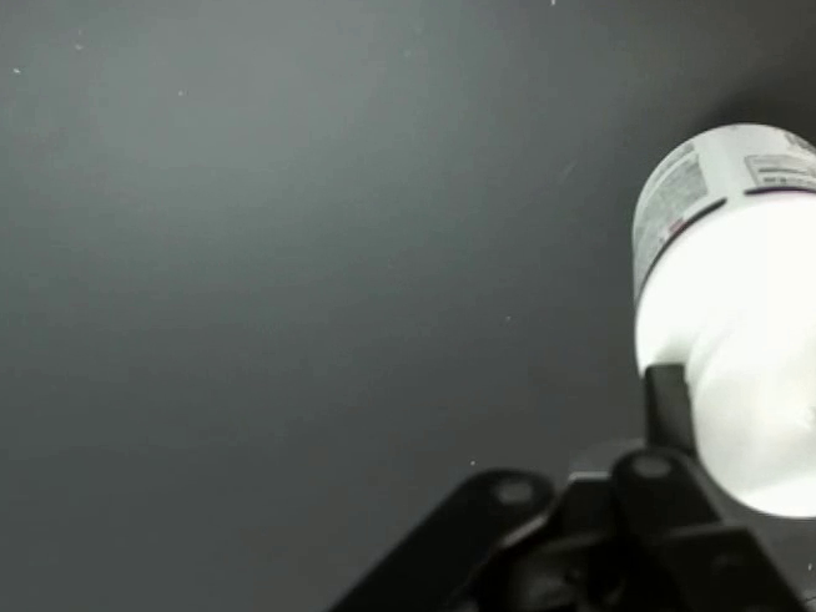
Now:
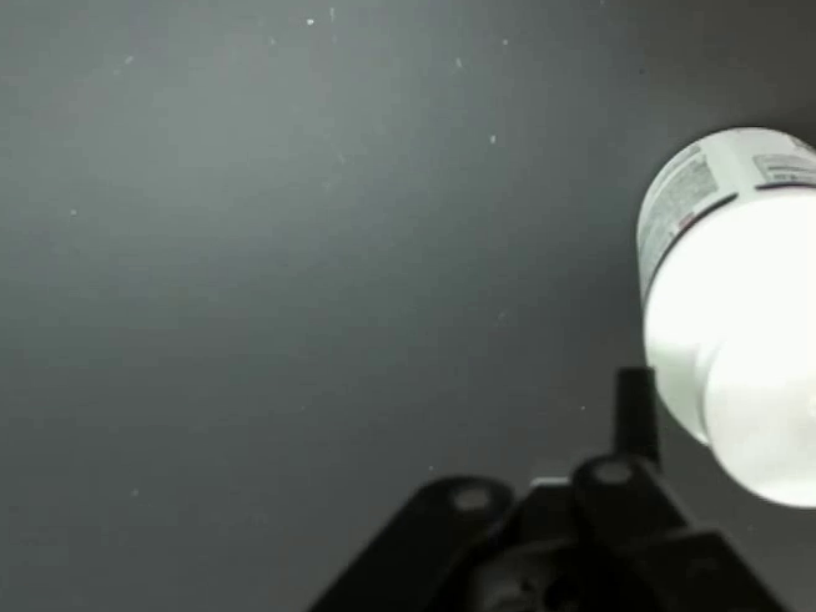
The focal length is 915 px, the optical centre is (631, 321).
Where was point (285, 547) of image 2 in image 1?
[379, 403]
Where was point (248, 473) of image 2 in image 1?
[344, 334]
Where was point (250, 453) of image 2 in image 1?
[344, 316]
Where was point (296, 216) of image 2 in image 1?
[377, 89]
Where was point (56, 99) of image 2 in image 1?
out of view
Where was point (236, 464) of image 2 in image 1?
[333, 327]
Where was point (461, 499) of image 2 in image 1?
on the gripper
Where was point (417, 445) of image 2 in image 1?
[494, 301]
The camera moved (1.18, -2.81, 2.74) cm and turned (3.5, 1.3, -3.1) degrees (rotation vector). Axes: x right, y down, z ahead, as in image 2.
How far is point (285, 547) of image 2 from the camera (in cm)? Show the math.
Same point in image 1: (379, 403)
Lens distortion: small
Corrected for the turn = (379, 403) rotated by (-3.5, -1.3, 3.1) degrees = (349, 446)
Disparity in y = 446 − 547 = -101 px
Pixels from centre = 446 − 321 = 125 px
Depth = (focal length × move down − pixels from centre × move ahead) ÷ disparity = (915 × (-2.81) − 125 × 2.74) ÷ (-101) = (-2571.15 − 342.5) ÷ (-101) = -2913.65 ÷ (-101) = 28.8 cm
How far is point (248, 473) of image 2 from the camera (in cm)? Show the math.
Same point in image 1: (344, 334)
Lens distortion: small
Corrected for the turn = (344, 334) rotated by (-3.5, -1.3, 3.1) degrees = (319, 374)
Disparity in y = 374 − 473 = -99 px
Pixels from centre = 374 − 321 = 53 px
Depth = (focal length × move down − pixels from centre × move ahead) ÷ disparity = (915 × (-2.81) − 53 × 2.74) ÷ (-99) = (-2571.15 − 145.22) ÷ (-99) = -2716.37 ÷ (-99) = 27.4 cm
